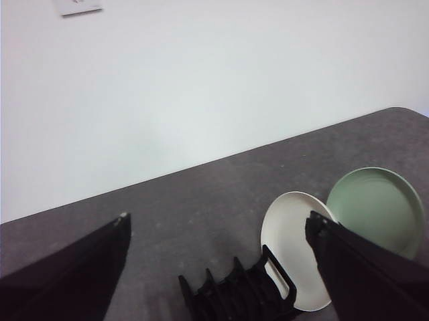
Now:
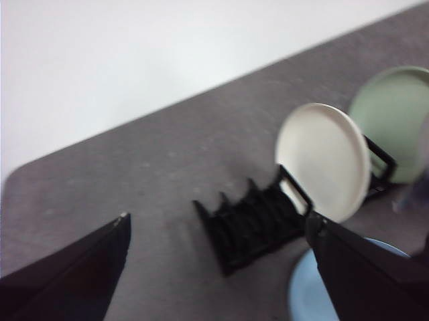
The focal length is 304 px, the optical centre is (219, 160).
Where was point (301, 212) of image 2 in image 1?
[284, 297]
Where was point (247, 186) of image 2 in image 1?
[231, 264]
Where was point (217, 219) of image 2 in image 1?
[201, 297]
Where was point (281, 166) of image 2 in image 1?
[265, 246]
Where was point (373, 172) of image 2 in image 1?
hidden
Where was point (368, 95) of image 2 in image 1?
[343, 188]
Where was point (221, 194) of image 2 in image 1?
[206, 270]
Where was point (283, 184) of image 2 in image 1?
[267, 265]
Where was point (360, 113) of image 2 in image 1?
[337, 203]
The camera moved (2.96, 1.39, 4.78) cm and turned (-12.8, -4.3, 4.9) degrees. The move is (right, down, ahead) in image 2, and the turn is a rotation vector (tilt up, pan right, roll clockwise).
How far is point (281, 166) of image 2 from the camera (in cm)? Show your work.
In image 1: (265, 246)
Lens distortion: small
With the camera's turn undone = (265, 246) rotated by (12.8, 4.3, -4.9) degrees = (291, 172)
Disparity in x = 291 - 281 = 10 px
Pixels from centre = 291 - 219 = 72 px
Depth = (focal length × move right - pixels from centre × move ahead) / disparity = (304 × 2.96 - 72 × 4.78) / 10 = (899.84 - 344.16) / 10 = 555.68 / 10 = 55.6 cm
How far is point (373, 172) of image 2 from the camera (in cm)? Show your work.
In image 1: hidden, so can't triangulate
Estimated depth ≈ 53.3 cm
